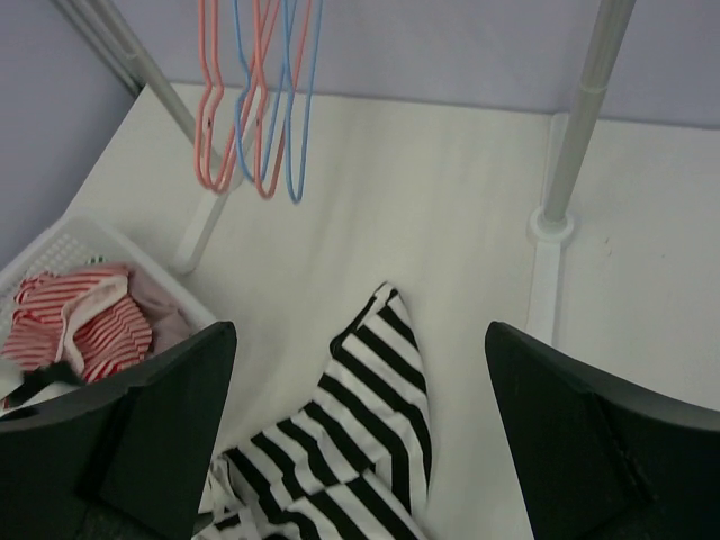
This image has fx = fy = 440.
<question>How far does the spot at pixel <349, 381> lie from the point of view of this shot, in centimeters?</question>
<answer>53.3</answer>
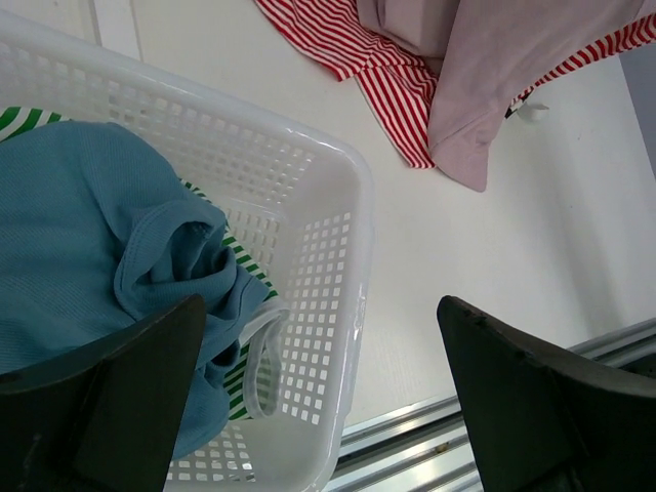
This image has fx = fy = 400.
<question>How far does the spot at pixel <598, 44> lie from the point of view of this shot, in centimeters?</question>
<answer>43.9</answer>
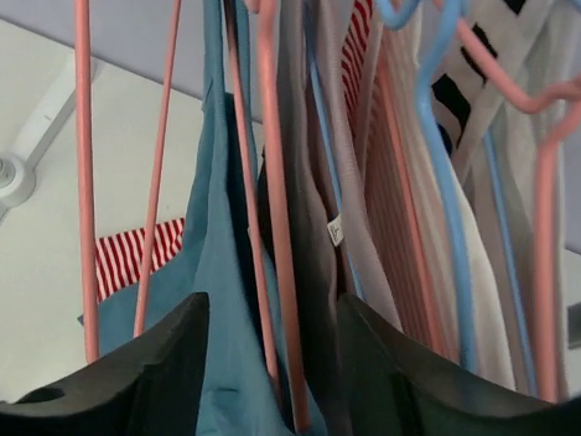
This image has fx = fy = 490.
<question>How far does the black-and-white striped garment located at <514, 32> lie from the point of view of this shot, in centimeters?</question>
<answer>20.9</answer>
